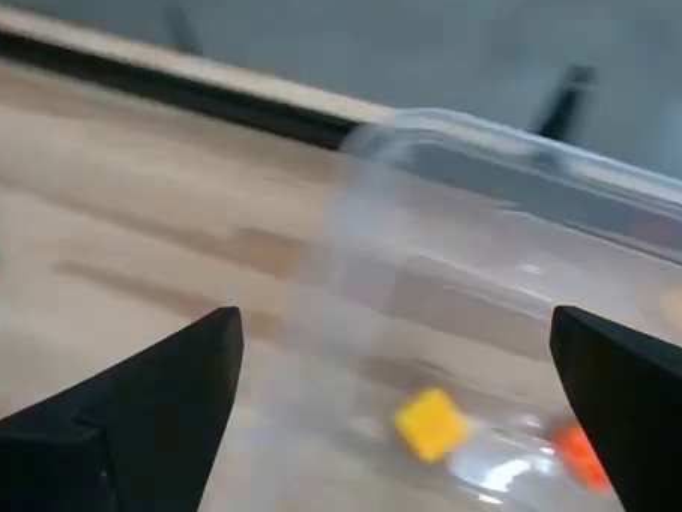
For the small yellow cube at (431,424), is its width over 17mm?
Yes
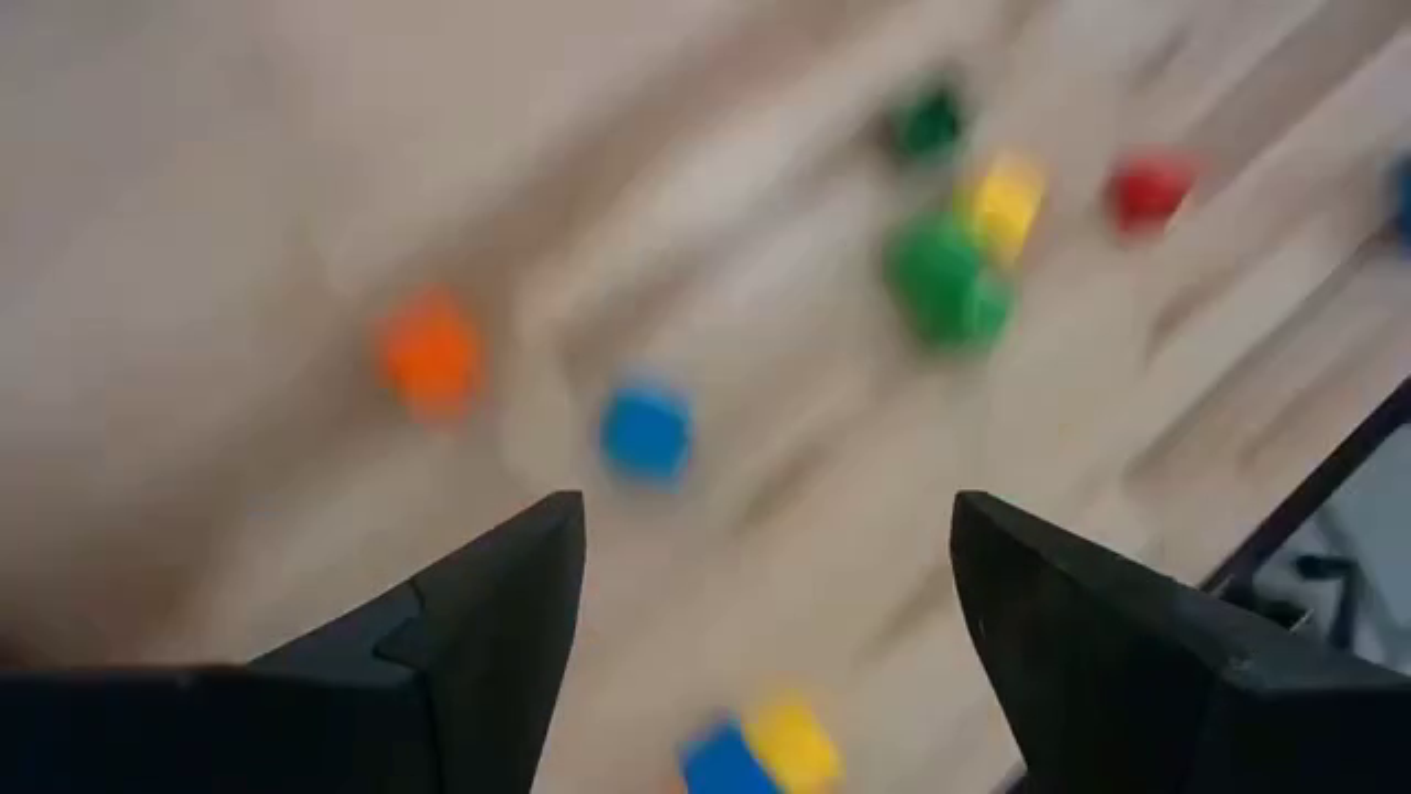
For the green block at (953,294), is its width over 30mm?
Yes
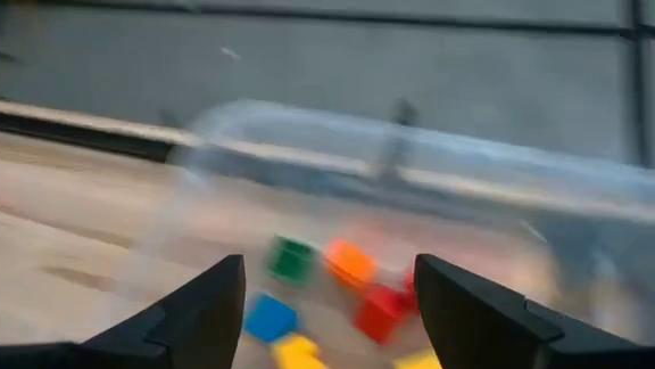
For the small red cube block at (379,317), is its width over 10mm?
Yes
